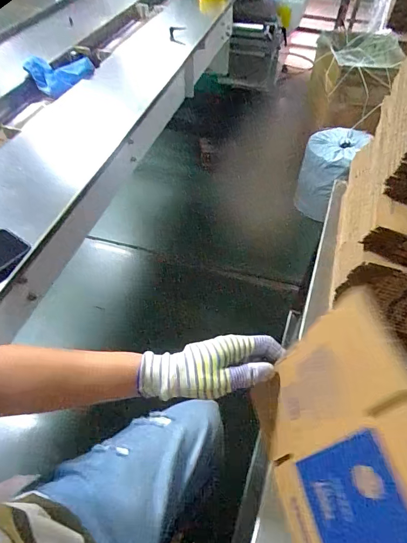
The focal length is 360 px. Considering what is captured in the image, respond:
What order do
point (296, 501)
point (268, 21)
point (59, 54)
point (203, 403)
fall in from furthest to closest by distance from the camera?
point (268, 21) > point (59, 54) > point (203, 403) > point (296, 501)

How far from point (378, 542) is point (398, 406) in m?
0.102

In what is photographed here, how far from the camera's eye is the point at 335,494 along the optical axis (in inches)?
12.09

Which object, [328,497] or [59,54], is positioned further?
[59,54]

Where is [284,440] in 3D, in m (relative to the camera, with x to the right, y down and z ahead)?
(0.084, 0.175, 0.376)

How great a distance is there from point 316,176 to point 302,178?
7.0 cm

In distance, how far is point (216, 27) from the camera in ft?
4.847

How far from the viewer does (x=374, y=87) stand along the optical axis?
70.49 inches

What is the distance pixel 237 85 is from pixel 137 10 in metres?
0.698

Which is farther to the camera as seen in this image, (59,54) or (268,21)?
(268,21)

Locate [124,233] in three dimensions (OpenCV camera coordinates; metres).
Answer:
(-0.359, -0.173, 1.653)

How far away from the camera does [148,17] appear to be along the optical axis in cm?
137.3

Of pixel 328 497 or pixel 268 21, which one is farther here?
pixel 268 21

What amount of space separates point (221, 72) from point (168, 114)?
101.2 cm

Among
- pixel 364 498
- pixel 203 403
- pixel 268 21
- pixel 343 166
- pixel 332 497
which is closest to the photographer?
pixel 364 498

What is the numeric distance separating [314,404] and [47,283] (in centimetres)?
72.2

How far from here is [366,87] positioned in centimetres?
177.5

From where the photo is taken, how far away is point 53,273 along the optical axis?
34.52 inches

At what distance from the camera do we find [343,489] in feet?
0.981

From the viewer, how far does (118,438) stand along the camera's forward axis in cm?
61.9

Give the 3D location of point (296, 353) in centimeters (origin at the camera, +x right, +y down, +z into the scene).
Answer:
(9.2, 8.2, 36.3)

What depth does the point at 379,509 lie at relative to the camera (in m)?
0.265

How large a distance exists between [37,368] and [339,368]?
30.3 centimetres
